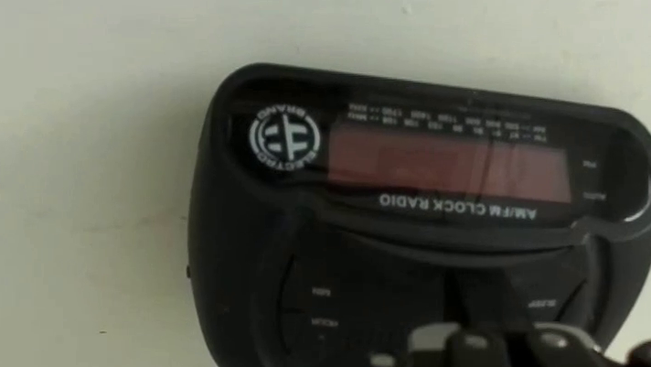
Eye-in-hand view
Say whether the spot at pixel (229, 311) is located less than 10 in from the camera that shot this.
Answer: yep
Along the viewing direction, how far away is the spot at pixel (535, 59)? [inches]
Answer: The estimated depth of the spot at pixel (535, 59) from the camera is 7.8 in.
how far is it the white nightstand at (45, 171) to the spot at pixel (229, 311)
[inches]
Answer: The actual distance between the white nightstand at (45, 171) and the spot at pixel (229, 311) is close to 2.9 in.
